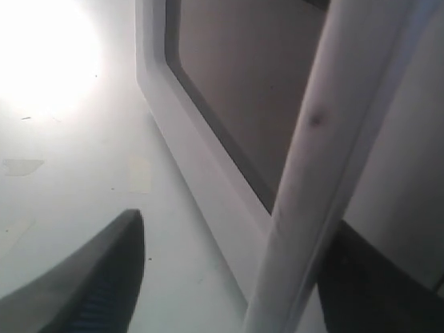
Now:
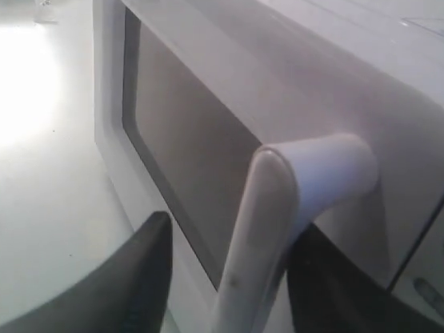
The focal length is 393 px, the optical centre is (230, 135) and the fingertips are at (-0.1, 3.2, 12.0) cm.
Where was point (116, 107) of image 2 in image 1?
[158, 38]
